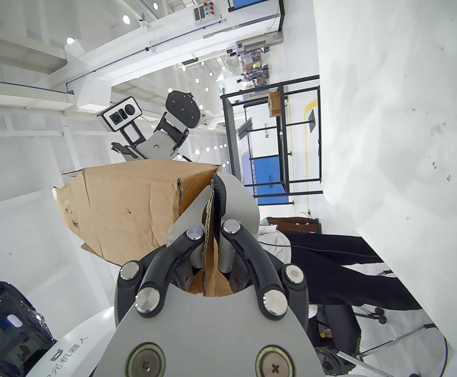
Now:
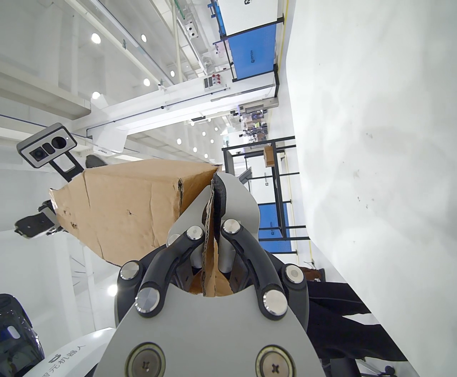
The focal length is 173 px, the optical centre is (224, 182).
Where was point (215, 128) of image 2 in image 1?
[210, 73]
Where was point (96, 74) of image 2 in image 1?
[66, 15]
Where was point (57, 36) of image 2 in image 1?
out of view
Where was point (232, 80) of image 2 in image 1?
[229, 9]
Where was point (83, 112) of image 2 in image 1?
[59, 64]
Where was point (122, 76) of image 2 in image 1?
[96, 14]
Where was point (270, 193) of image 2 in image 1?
[271, 146]
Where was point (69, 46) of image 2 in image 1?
out of view
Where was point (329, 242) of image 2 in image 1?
[359, 210]
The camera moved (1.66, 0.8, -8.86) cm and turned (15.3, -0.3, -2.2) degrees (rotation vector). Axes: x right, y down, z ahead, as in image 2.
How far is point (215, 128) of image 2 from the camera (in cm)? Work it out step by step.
Match in image 1: (210, 73)
Lens distortion: small
Without the rotation = (210, 73) rotated by (-15.3, 0.3, 2.2) degrees = (215, 129)
Shift in y = 129 - 128 = 1 px, too small to triangulate
Depth by eye ~ 577.2 cm
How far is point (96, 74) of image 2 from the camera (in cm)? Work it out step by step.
Match in image 1: (66, 15)
Lens distortion: too large to triangulate
Depth by eye ~ 333.9 cm
